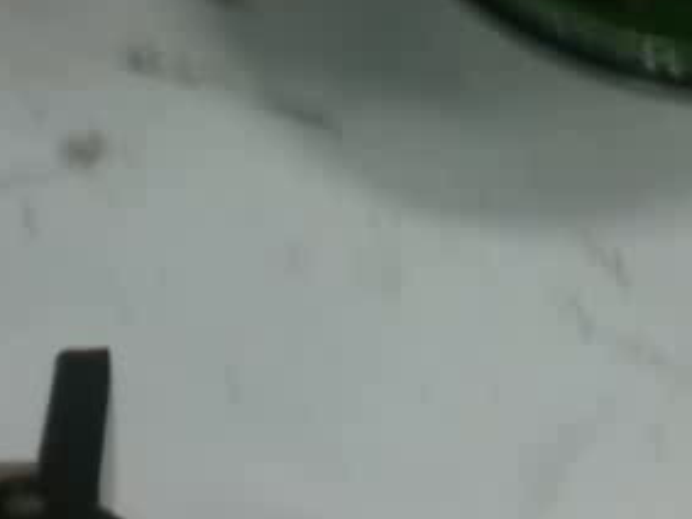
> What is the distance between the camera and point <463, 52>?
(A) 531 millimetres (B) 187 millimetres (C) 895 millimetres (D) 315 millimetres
D
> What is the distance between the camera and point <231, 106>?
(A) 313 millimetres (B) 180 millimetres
A
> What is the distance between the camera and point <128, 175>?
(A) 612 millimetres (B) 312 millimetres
B
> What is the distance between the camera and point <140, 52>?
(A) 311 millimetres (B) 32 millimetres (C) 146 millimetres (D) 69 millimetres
A
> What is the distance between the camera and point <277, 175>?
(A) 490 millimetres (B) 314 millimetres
B
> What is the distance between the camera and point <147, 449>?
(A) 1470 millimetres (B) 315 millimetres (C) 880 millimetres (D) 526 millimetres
B
